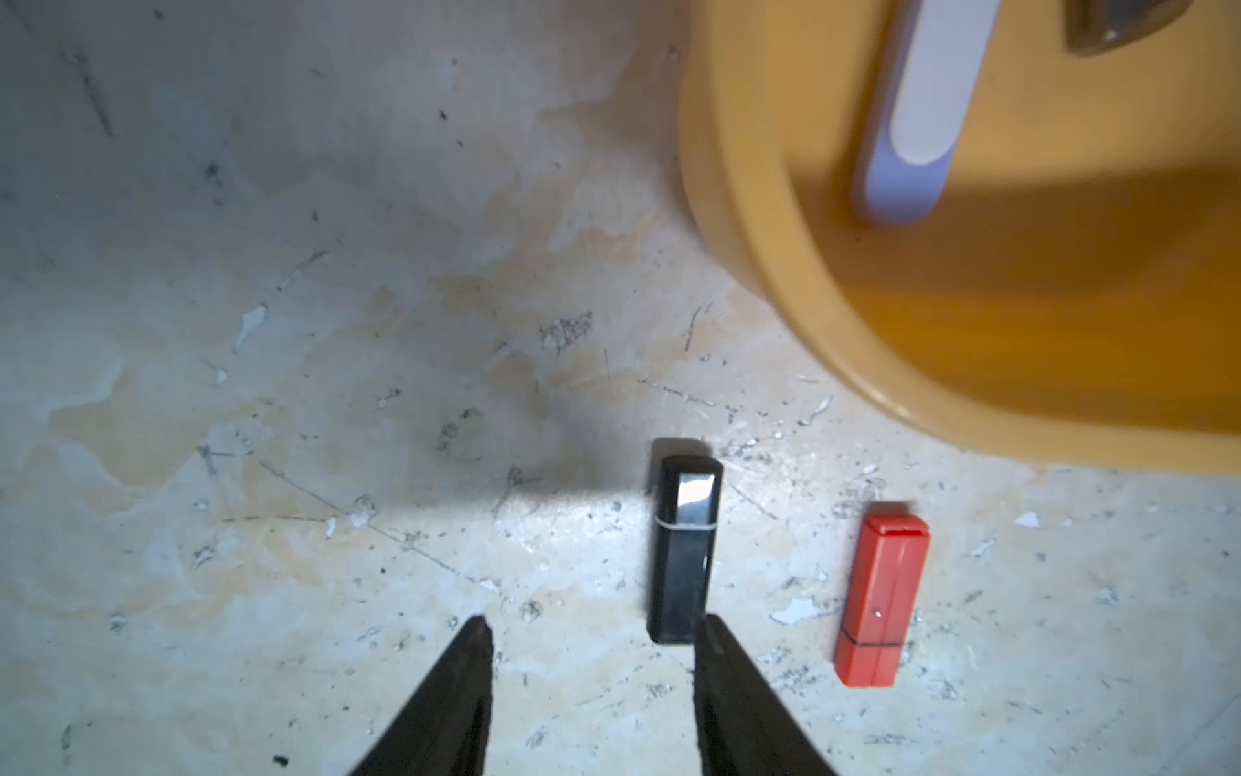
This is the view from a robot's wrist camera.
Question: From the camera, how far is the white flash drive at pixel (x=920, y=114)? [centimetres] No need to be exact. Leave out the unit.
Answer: 10

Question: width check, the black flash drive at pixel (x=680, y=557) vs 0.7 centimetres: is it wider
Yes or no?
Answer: yes

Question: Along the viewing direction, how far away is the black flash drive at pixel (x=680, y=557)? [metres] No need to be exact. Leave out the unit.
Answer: 0.13

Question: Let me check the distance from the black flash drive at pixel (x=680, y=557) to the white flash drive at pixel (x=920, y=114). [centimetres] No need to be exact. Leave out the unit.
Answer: 12

